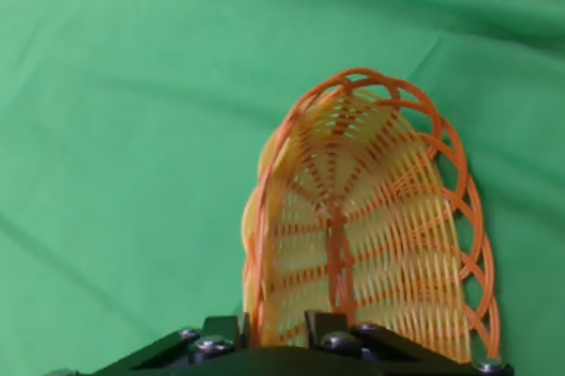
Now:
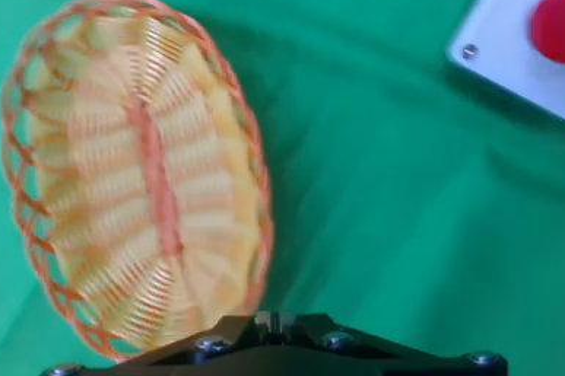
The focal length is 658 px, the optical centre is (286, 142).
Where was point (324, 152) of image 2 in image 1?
[500, 302]
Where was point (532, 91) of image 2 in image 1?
out of view
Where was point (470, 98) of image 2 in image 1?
out of view
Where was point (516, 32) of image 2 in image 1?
out of view
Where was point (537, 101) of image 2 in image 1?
out of view
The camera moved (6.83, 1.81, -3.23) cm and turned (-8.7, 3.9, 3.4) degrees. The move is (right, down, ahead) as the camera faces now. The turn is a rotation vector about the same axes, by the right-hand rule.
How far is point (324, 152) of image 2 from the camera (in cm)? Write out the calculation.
Match in image 1: (500, 302)
Lens distortion: small
Without the rotation = (500, 302) rotated by (8.7, -3.9, -3.4) degrees = (453, 186)
Parallax in x = 453 - 324 = 129 px
Pixels from centre = 453 - 286 = 167 px
Depth = (focal length · move right - pixels from centre · move ahead) / parallax = (658 · 6.83 - 167 · (-3.23)) / 129 = (4494.14 - (-539.41)) / 129 = 5033.55 / 129 = 39.0 cm
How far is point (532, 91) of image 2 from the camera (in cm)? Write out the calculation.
Match in image 1: out of view, so can't triangulate
Depth by eye ≈ 31.2 cm
